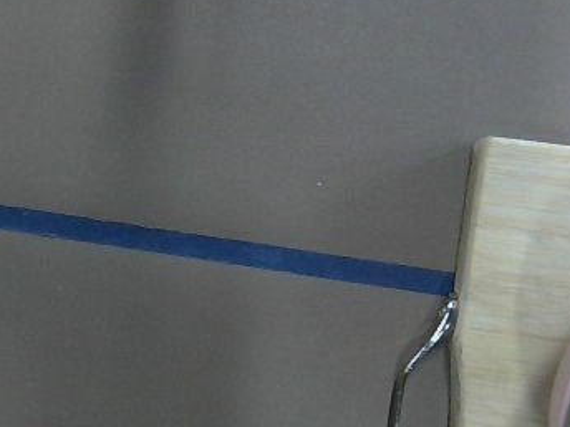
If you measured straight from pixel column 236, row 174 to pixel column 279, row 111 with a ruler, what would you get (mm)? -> 31
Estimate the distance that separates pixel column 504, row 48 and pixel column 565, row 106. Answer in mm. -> 34
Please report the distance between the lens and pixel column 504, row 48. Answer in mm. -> 310
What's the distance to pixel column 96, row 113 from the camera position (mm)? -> 311
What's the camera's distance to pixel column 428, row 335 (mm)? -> 309
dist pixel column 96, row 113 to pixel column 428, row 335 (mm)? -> 162
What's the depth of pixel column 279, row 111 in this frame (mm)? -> 311
